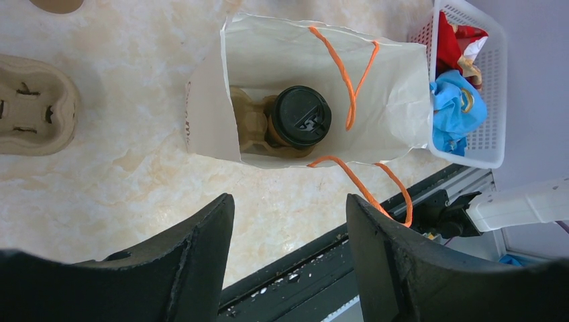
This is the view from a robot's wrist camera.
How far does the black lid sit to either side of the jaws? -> Right by 1.7 centimeters.
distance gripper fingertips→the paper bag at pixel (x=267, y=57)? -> 24.3 centimeters.
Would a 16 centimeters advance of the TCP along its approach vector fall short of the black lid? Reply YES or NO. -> YES.
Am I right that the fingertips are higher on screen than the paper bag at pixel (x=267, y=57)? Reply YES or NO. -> NO.
